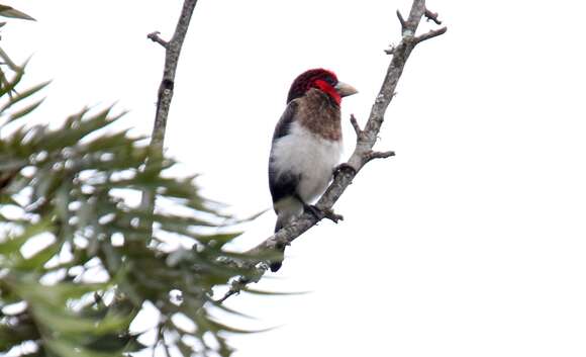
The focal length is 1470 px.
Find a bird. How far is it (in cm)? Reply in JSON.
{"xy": [305, 147], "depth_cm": 112.4}
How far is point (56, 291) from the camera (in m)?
0.52
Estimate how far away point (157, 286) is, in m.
0.55
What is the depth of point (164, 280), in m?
0.55
